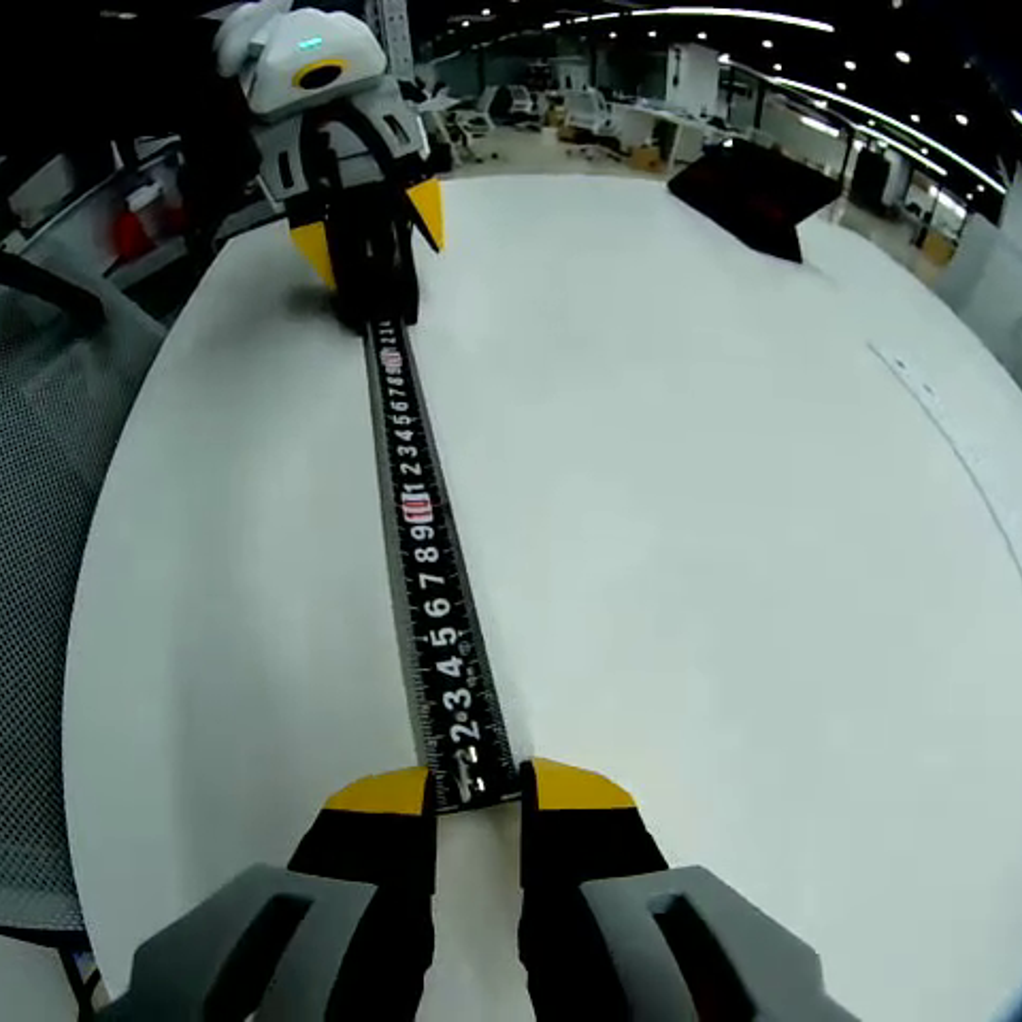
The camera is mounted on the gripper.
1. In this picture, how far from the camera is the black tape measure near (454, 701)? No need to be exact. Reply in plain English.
Along the camera's viewing axis, the black tape measure near (454, 701) is 13 cm out.
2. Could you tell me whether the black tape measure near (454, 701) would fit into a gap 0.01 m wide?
No
